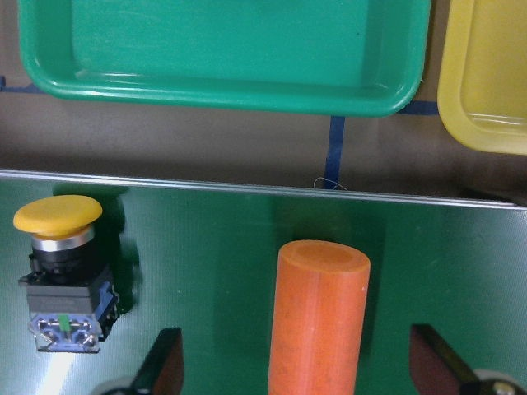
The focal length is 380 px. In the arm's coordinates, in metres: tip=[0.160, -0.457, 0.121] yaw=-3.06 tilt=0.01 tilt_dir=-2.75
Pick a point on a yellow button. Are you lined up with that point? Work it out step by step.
Yellow button: pixel (55, 217)
Going straight down, the gripper lands at: (290, 315)
Error right in the picture ~ -0.111 m
Error up in the picture ~ 0.047 m
Picture right, in the arm's axes = (cos(yaw), sin(yaw)) = (cos(-3.06), sin(-3.06)) = (-0.997, -0.082)
Picture up, in the arm's axes = (-sin(yaw), cos(yaw)) = (0.082, -0.997)
Move = error right * picture right + error up * picture up = -0.111 * (-0.997, -0.082) + 0.047 * (0.082, -0.997) = (0.115, -0.038) m
Target = tip + move = (0.160, -0.457) + (0.115, -0.038) = (0.275, -0.495) m
Distance to move = sqrt(0.115**2 + (-0.038)**2) = 0.121 m
Lined up (within 0.02 m)? 0.121 >= 0.02, so no
